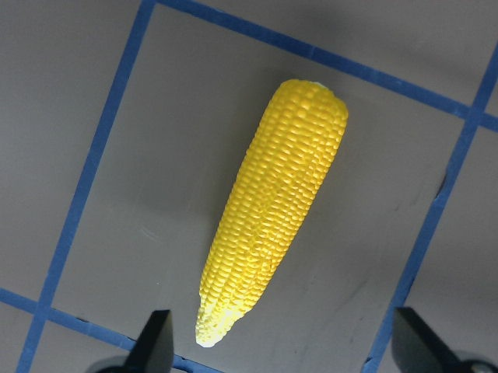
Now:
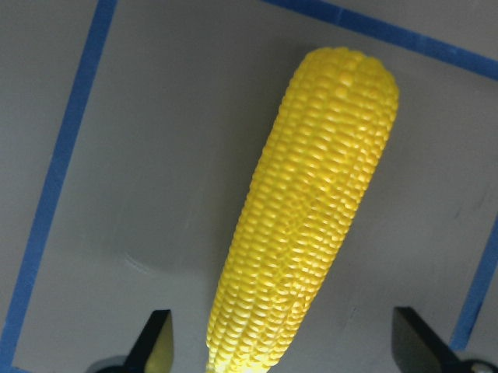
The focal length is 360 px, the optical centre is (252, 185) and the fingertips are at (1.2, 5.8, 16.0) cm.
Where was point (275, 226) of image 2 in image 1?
[251, 206]
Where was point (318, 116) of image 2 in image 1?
[285, 130]
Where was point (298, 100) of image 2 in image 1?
[272, 117]
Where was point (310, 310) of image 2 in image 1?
[276, 272]
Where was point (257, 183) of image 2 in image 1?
[241, 175]
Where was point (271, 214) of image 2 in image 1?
[248, 197]
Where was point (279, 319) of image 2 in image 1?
[252, 274]
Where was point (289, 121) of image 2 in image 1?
[265, 132]
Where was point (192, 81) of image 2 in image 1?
[198, 97]
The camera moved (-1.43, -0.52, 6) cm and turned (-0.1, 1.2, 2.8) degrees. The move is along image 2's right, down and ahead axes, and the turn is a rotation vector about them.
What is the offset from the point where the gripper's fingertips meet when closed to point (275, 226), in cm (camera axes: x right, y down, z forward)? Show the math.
In image 1: (251, 206)
Lens distortion: small
Corrected for the turn = (251, 206) rotated by (0.1, -1.2, -2.8) degrees = (244, 206)
Parallax in x = 244 − 275 = -31 px
Pixels from centre = 244 − 252 = -8 px
Depth = (focal length × move right − pixels from centre × move ahead) / parallax = (360 × (-1.43) − (-8) × 6) / (-31) = (-514.8 − (-48)) / (-31) = -466.8 / (-31) = 15.1 cm
Right of the camera = (x − centre x) × depth / focal length = (275 − 252) × 15.1 / 360 = 1.0 cm
Down from the camera = (y − centre y) × depth / focal length = (226 − 185) × 15.1 / 360 = 1.7 cm
From the fingertips = (right, down, depth) − fingertips = (1.0, 1.7, 15.1) − (1.2, 5.8, 16.0) = (-0.2, -4.1, -0.9) cm
Would closing now pinch that exact spot? no
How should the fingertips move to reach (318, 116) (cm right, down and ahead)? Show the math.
In image 1: (285, 130)
Lens distortion: small
Corrected for the turn = (285, 130) rotated by (0.1, -1.2, -2.8) degrees = (275, 128)
Parallax in x = 275 − 318 = -43 px
Pixels from centre = 275 − 252 = 23 px
Depth = (focal length × move right − pixels from centre × move ahead) / parallax = (360 × (-1.43) − 23 × 6) / (-43) = (-514.8 − 138) / (-43) = -652.8 / (-43) = 15.2 cm
Right of the camera = (x − centre x) × depth / focal length = (318 − 252) × 15.2 / 360 = 2.8 cm
Down from the camera = (y − centre y) × depth / focal length = (116 − 185) × 15.2 / 360 = -2.9 cm
From the fingertips = (right, down, depth) − fingertips = (2.8, -2.9, 15.2) − (1.2, 5.8, 16.0) = (1.6, -8.7, -0.8) cm
Would closing now pinch that exact spot? no
